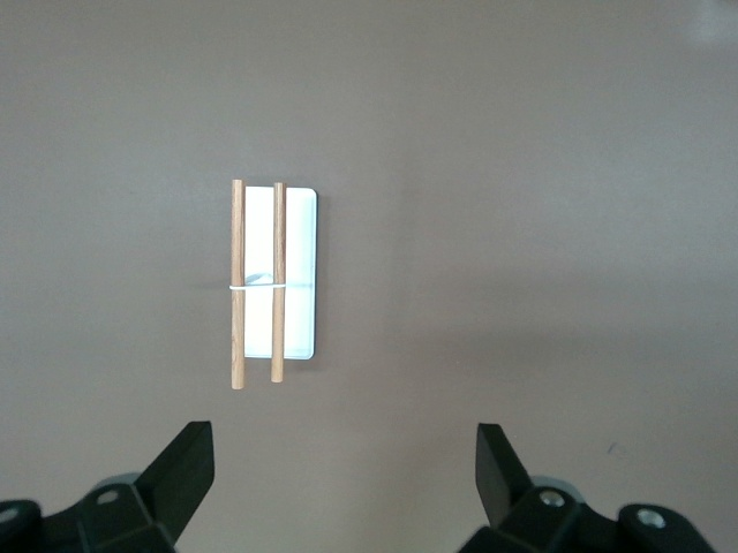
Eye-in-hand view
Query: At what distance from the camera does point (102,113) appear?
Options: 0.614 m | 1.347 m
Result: 0.614 m
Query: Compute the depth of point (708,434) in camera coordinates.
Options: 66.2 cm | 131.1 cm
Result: 66.2 cm
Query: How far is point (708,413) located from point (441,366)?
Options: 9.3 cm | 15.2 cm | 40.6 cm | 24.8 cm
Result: 40.6 cm
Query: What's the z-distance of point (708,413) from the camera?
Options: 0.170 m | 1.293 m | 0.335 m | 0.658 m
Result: 0.658 m
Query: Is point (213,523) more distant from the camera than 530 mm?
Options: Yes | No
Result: Yes
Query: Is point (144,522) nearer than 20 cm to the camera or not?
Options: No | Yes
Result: Yes
